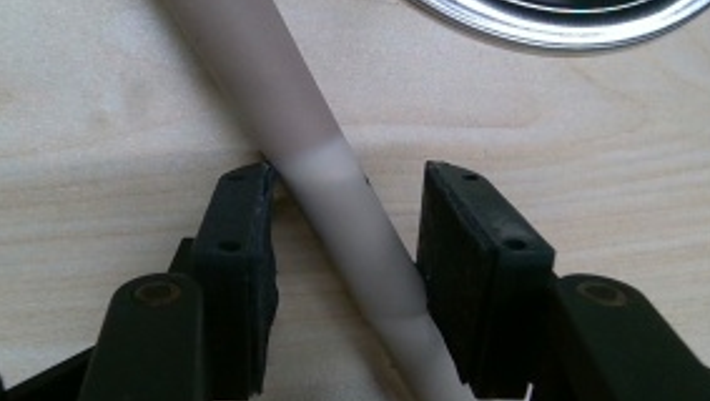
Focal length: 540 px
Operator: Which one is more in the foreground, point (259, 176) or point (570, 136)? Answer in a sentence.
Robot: Point (259, 176) is closer to the camera.
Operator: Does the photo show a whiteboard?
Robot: No
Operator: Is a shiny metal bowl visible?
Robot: Yes
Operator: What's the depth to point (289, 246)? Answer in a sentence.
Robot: Its depth is about 11.2cm.
